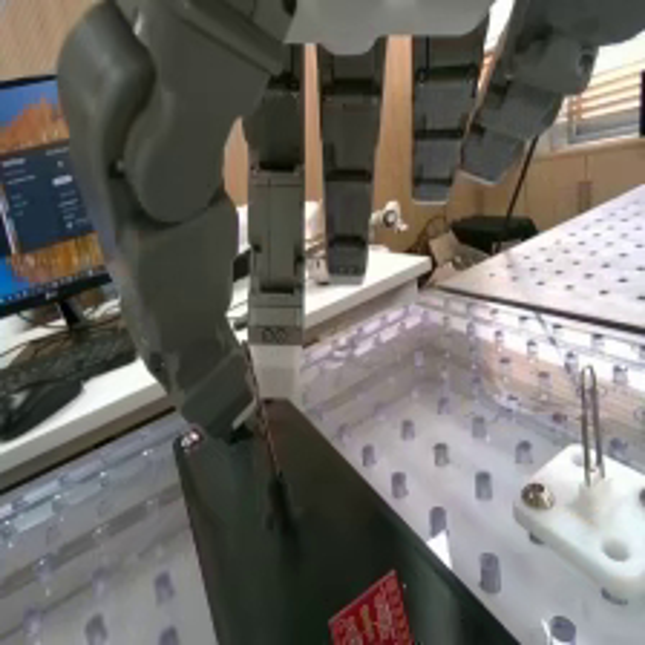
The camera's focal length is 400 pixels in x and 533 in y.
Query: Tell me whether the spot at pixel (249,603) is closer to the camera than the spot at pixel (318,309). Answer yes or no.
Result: Yes
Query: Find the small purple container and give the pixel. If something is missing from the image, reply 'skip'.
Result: skip
